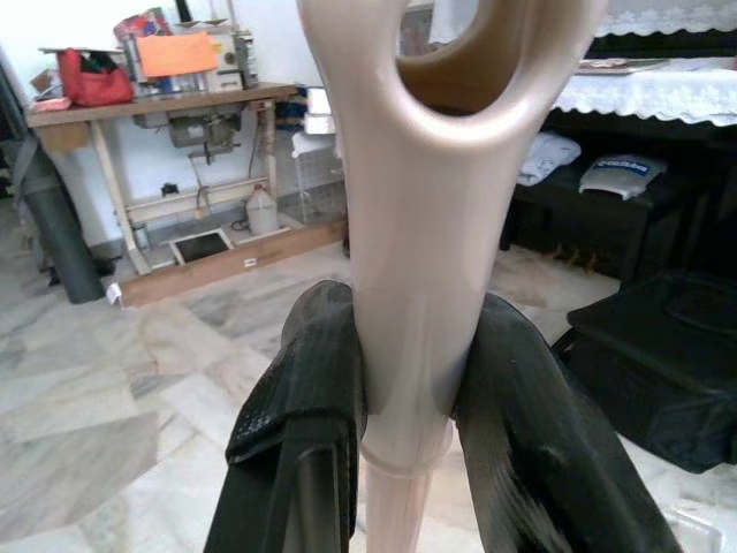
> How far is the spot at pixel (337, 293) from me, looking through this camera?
about 8.6 cm
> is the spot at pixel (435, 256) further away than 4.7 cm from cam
yes
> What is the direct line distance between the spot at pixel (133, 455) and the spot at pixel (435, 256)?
about 123.1 cm
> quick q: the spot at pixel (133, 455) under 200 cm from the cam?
yes
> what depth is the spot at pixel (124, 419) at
about 117.2 cm
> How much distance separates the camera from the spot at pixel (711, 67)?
about 109.0 cm
